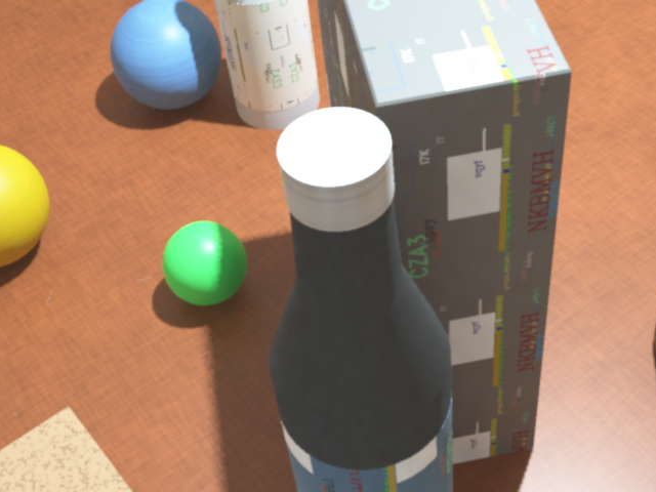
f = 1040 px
Find the distance between the ball at [204, 262] and the camera.
a) 233.7 centimeters
b) 51.0 centimeters
c) 140.7 centimeters
d) 84.7 centimeters
b)
Could you estimate how far the box at [467, 182] is from the camera?
a) 22.4 centimeters
b) 49.9 centimeters
c) 33.5 centimeters
c)
which is deeper the spot at [91, 474] or the bottle at [356, 322]
a) the spot at [91, 474]
b) the bottle at [356, 322]
a)
